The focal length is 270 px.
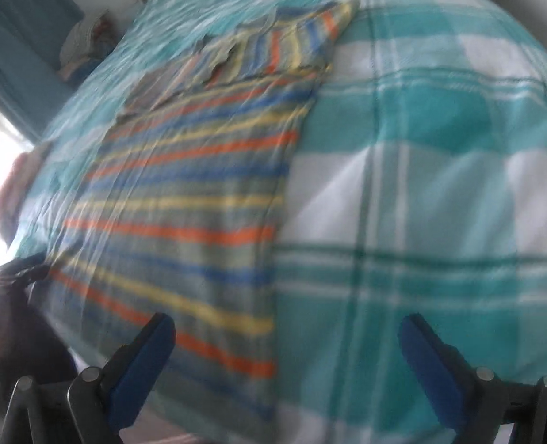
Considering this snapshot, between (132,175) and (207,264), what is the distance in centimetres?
17.7

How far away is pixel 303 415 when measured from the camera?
0.127 metres

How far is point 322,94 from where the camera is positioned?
231mm

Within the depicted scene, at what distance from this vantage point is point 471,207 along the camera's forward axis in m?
0.133

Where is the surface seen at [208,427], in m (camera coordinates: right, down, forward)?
(-0.046, 0.138, 0.143)

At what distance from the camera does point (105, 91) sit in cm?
65.3

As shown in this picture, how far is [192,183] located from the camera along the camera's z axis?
23.1 cm

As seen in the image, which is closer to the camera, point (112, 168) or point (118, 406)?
point (118, 406)

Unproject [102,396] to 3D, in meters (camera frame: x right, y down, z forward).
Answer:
(-0.050, 0.048, 0.054)

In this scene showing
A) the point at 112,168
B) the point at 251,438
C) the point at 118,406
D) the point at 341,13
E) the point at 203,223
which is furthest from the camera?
the point at 112,168

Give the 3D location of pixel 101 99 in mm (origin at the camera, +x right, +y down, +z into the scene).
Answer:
(-494, -357, 611)

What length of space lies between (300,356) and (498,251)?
0.425 ft

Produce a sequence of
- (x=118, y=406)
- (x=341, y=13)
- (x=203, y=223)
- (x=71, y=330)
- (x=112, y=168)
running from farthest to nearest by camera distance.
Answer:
(x=112, y=168)
(x=341, y=13)
(x=71, y=330)
(x=203, y=223)
(x=118, y=406)

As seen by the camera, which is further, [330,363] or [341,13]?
[341,13]

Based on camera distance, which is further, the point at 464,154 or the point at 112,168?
the point at 112,168

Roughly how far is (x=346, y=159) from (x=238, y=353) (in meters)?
0.147

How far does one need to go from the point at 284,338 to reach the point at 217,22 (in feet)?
2.054

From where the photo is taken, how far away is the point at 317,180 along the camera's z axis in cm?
18.4

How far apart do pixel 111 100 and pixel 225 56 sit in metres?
0.385

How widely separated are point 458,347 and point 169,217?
0.758 feet

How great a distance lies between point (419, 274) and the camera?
0.133 m

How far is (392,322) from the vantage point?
129 mm

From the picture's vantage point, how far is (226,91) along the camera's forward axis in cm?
29.3
